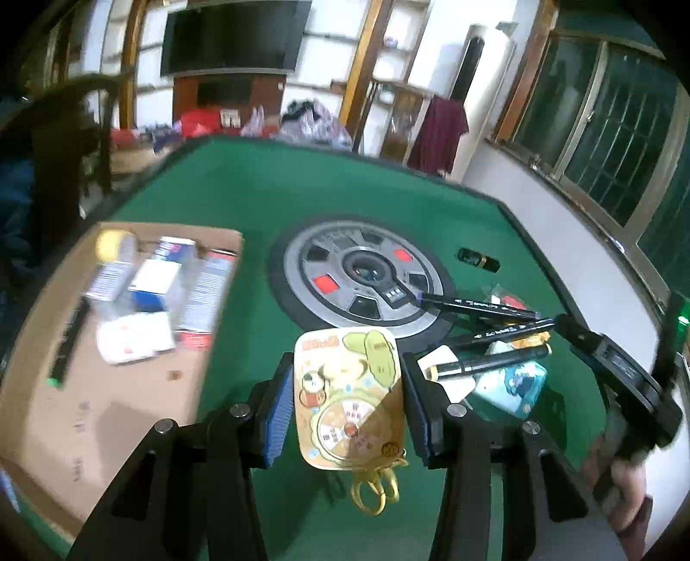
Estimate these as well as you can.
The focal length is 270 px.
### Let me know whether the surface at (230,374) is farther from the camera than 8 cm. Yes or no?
yes

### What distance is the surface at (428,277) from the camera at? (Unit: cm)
Looks like 33.0 cm.

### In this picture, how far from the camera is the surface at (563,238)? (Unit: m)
0.986 m, roughly.

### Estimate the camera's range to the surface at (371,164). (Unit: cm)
Around 58.2 cm.

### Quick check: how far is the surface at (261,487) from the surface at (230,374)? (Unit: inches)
roughly 3.6 in

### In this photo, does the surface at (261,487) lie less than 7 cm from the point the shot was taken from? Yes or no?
no

